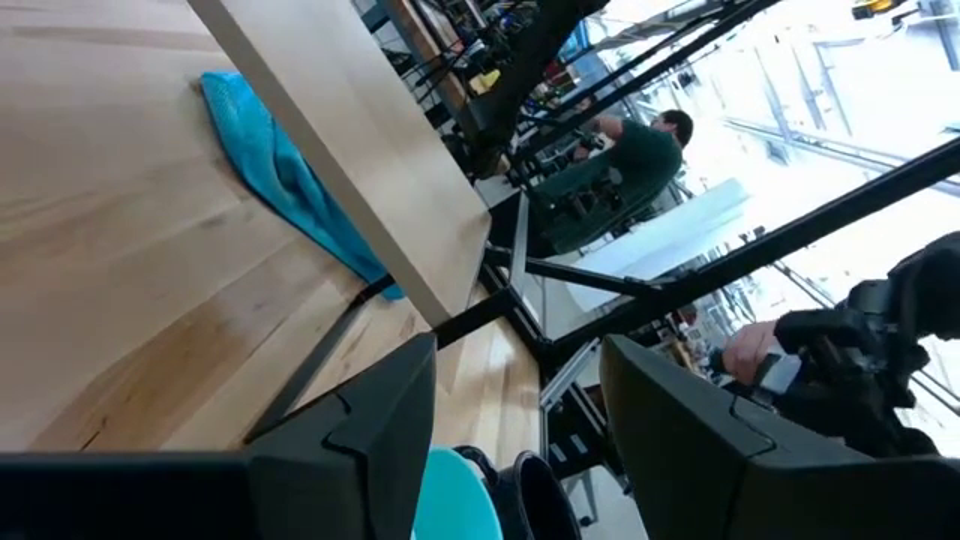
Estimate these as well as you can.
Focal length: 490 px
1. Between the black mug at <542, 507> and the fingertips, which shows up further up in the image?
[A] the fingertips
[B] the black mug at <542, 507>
[A] the fingertips
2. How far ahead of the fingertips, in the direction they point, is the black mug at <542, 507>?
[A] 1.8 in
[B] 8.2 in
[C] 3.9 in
[B] 8.2 in
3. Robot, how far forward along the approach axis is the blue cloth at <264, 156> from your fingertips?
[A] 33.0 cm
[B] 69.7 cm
[A] 33.0 cm
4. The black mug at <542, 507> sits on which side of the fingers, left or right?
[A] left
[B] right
[B] right
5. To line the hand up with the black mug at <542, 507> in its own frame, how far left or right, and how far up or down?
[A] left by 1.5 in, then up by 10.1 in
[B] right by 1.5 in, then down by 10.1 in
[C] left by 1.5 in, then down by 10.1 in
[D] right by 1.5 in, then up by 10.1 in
[B] right by 1.5 in, then down by 10.1 in
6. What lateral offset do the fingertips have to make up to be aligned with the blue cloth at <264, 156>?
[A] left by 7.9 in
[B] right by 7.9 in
[A] left by 7.9 in
